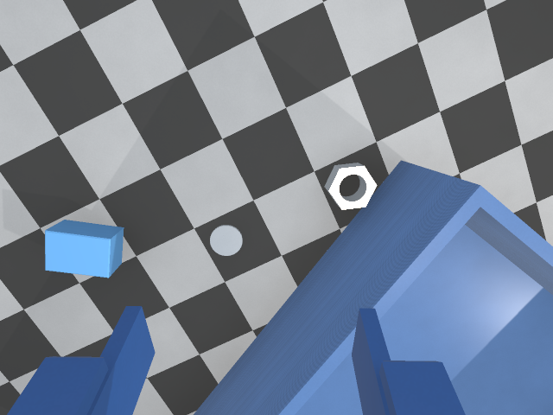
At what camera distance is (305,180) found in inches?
8.56

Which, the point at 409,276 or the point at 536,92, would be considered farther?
the point at 536,92

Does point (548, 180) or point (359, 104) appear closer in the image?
point (359, 104)

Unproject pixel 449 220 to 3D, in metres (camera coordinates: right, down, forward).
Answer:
(0.073, 0.005, 0.145)

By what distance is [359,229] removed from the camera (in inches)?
8.23

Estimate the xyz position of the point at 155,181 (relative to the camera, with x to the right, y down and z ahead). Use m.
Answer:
(-0.075, -0.016, 0.212)

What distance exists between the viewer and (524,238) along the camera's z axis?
0.488 feet

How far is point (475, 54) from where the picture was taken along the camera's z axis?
0.204 metres

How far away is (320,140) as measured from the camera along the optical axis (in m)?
0.211

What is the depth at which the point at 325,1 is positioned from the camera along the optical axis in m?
0.191

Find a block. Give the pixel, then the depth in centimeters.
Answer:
(83, 248), 19.7 centimeters

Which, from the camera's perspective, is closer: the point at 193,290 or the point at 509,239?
the point at 509,239

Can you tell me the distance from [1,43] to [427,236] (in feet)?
0.794

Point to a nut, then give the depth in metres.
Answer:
(361, 192), 0.214 metres

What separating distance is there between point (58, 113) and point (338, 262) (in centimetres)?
18.6

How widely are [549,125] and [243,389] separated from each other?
255mm

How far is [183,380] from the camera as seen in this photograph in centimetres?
25.1

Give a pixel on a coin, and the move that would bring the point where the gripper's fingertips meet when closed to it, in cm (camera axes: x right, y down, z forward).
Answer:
(225, 240), offset (-2.5, -1.9, 10.9)

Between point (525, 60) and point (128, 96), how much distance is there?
0.237 metres

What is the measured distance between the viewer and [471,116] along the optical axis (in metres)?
0.213
